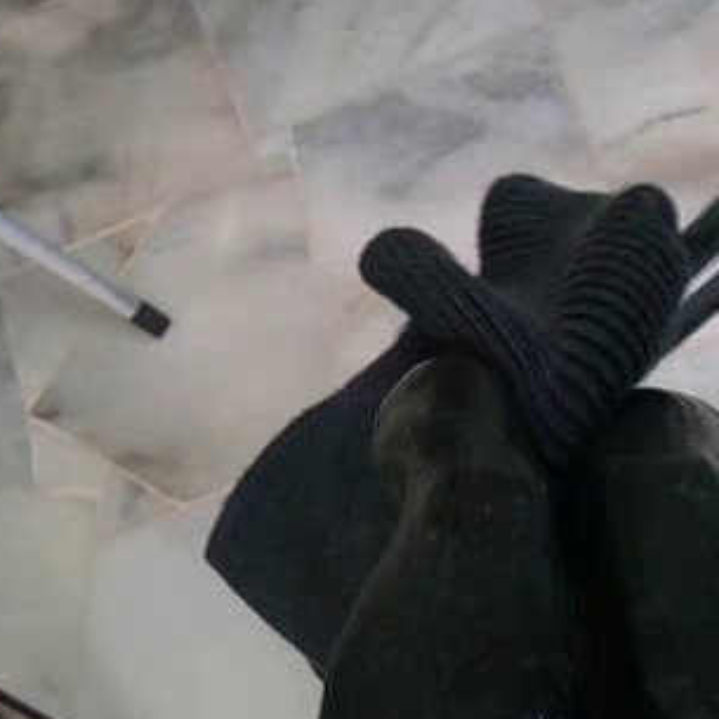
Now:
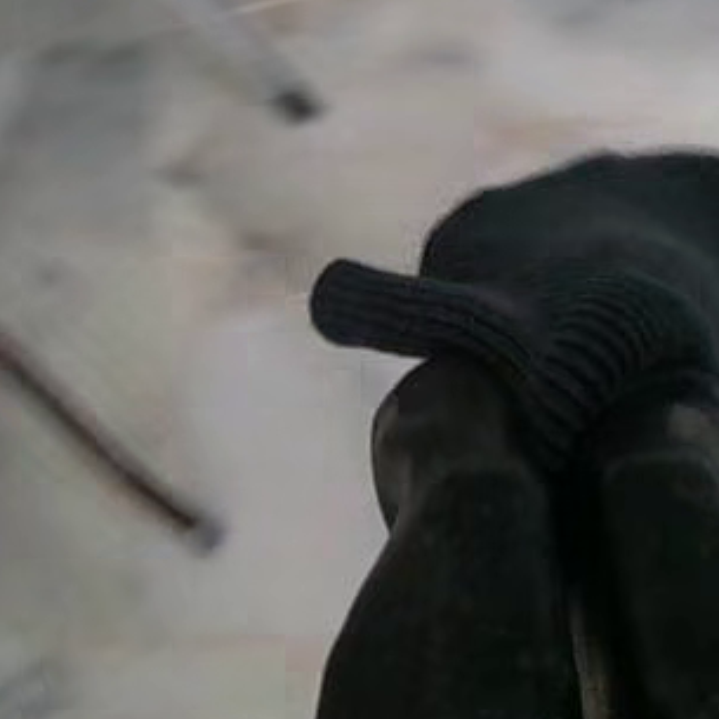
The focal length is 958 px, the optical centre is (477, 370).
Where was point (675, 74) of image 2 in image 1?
hidden
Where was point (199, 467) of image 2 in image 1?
[114, 701]
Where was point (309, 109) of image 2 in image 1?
[162, 323]
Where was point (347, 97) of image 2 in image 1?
[193, 307]
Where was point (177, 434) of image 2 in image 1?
[87, 672]
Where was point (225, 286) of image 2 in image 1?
[109, 511]
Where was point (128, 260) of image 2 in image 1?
[8, 507]
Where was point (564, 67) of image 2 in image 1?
hidden
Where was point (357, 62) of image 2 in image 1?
[198, 269]
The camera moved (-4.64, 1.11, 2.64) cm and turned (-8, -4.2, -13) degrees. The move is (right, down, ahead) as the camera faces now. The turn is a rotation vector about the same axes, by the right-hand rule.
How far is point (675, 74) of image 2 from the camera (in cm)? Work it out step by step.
Match in image 1: hidden, so can't triangulate
Estimated depth ~ 79.9 cm
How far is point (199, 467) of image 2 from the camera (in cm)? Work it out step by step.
Match in image 1: (114, 701)
Lens distortion: small
With the camera's turn undone = (114, 701) rotated by (8, 4.2, 13) degrees = (155, 476)
Shift in x = 155 - 199 = -44 px
Pixels from centre = 155 - 477 = -322 px
Depth = (focal length * move right - pixels from centre * move ahead) / shift = (958 * (-4.64) - (-322) * 2.64) / (-44) = (-4445.12 - (-850.08)) / (-44) = -3595.04 / (-44) = 81.7 cm
